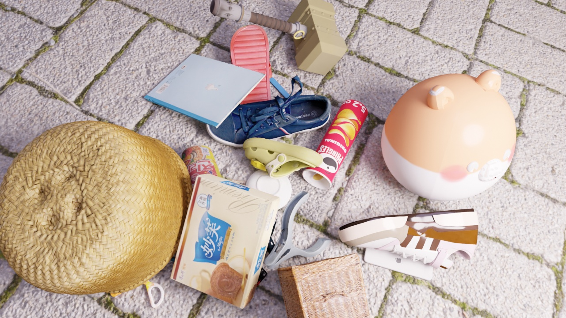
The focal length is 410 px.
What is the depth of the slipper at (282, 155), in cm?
88.0
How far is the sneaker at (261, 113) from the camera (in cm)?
91.3
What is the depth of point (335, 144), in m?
0.91
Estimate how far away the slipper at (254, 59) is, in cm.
101.7
